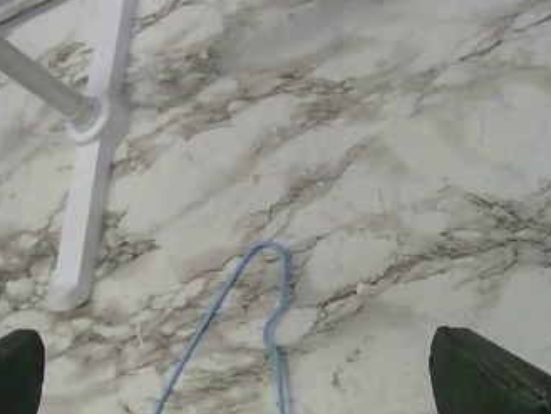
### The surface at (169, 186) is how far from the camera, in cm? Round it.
about 58 cm

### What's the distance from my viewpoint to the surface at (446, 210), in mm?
about 450 mm

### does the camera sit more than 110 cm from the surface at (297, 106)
no

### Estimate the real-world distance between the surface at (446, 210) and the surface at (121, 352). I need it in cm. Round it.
about 28 cm

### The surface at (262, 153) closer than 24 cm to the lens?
no

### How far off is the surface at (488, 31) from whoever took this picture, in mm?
about 486 mm

